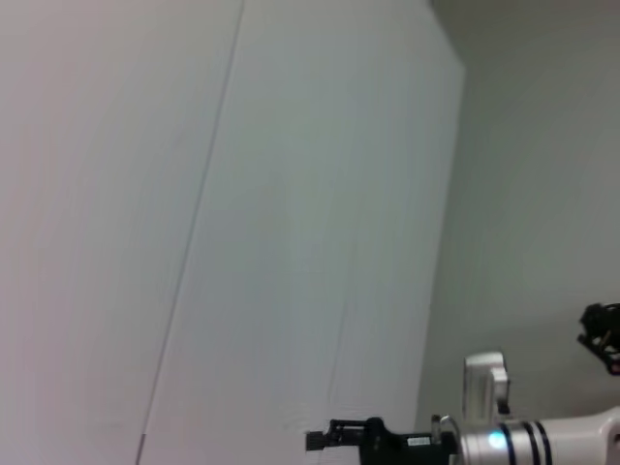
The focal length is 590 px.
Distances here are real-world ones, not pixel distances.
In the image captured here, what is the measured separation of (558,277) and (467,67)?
609 mm

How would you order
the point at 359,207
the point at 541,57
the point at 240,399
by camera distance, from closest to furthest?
the point at 240,399 < the point at 359,207 < the point at 541,57

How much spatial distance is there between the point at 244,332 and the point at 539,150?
911 mm

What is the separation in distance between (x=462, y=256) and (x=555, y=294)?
0.709 ft

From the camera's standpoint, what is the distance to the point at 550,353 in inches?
46.66

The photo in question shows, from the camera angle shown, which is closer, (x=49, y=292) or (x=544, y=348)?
(x=49, y=292)

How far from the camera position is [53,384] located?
0.522m

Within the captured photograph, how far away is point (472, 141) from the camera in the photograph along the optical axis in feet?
4.736

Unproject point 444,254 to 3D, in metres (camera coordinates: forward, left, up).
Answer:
(1.375, -0.327, -0.045)

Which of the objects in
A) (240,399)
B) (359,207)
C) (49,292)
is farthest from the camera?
(359,207)

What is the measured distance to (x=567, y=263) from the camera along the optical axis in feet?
4.036

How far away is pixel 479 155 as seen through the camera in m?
1.422

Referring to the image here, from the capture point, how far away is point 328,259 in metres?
0.930

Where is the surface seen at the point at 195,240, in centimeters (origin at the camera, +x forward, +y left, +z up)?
(67.0, 12.3, -0.6)

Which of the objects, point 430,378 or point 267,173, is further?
point 430,378

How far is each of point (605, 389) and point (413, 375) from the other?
35.7 cm

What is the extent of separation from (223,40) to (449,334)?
85.4 cm

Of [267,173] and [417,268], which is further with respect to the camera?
[417,268]

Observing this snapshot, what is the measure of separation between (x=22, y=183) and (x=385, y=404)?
0.814 metres

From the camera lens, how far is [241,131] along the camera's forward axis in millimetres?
741

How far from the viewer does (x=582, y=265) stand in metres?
1.211

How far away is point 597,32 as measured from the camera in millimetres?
1374

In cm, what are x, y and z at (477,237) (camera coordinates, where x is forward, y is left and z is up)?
(135.0, -39.6, -0.6)
